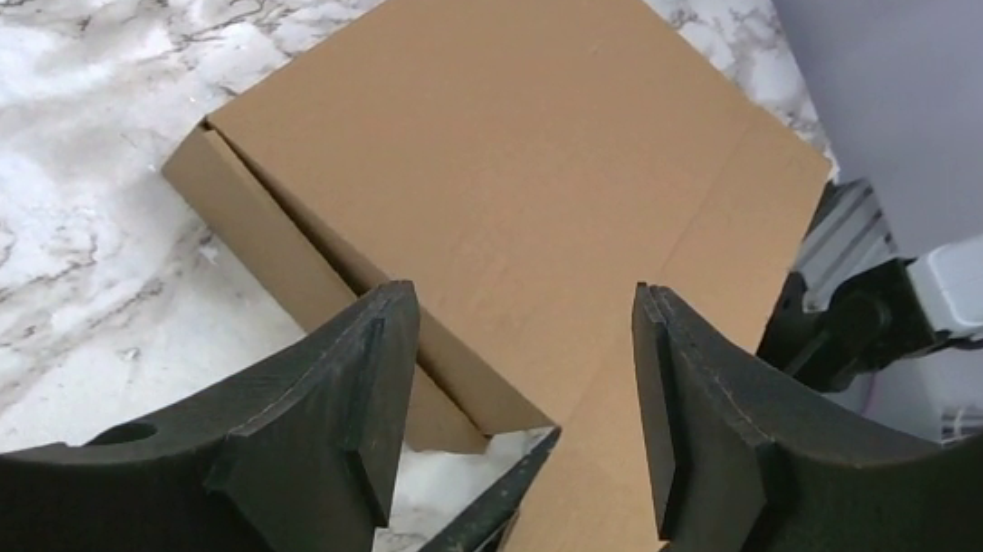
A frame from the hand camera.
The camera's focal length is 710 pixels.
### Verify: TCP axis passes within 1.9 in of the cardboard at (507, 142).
no

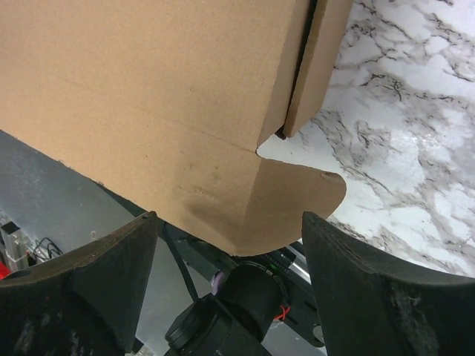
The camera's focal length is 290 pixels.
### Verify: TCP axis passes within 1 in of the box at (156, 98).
no

